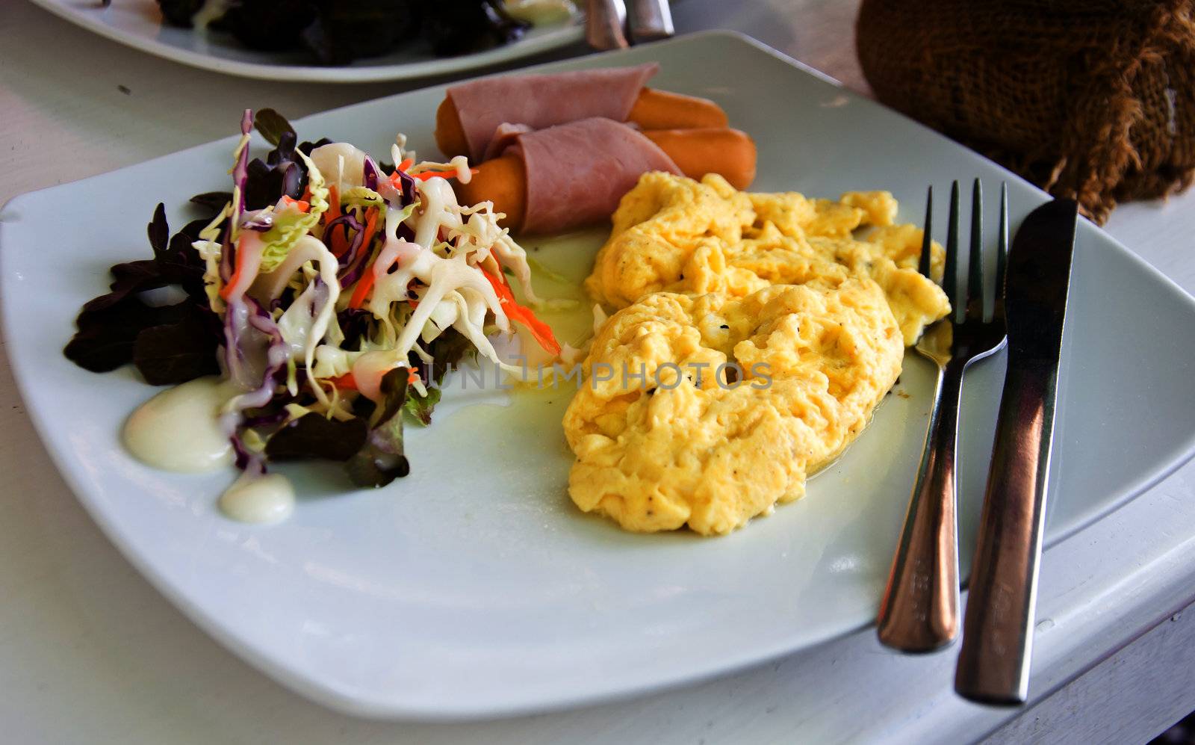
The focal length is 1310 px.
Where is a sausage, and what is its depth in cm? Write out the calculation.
Position in the image: (672, 141)
Endpoints: (457, 194), (753, 146)
Size in pixels = √((753 − 457)² + (194 − 146)²) = 300 px
Actual size ≈ 11.1 cm
Depth = focal length × actual size ÷ size in pixels = 1310 × 11.1 ÷ 300 = 48.5 cm
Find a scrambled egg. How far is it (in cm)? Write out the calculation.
Position in the image: (736, 350)
Endpoints: (582, 507), (887, 195)
Size in pixels = √((887 − 582)² + (507 − 195)²) = 436 px
Actual size ≈ 13.1 cm
Depth = focal length × actual size ÷ size in pixels = 1310 × 13.1 ÷ 436 = 39.4 cm
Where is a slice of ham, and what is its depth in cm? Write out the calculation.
Position in the image: (545, 101)
Endpoints: (459, 115), (657, 69)
Size in pixels = √((657 − 459)² + (115 − 69)²) = 203 px
Actual size ≈ 7.5 cm
Depth = focal length × actual size ÷ size in pixels = 1310 × 7.5 ÷ 203 = 48.4 cm
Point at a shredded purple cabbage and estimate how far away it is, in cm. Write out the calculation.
Position in the image: (240, 201)
Endpoints: (225, 281), (250, 109)
Size in pixels = √((250 − 225)² + (281 − 109)²) = 174 px
Actual size ≈ 5.2 cm
Depth = focal length × actual size ÷ size in pixels = 1310 × 5.2 ÷ 174 = 39.1 cm
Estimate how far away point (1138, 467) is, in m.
0.364
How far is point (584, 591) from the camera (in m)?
0.337
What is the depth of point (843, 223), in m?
0.460
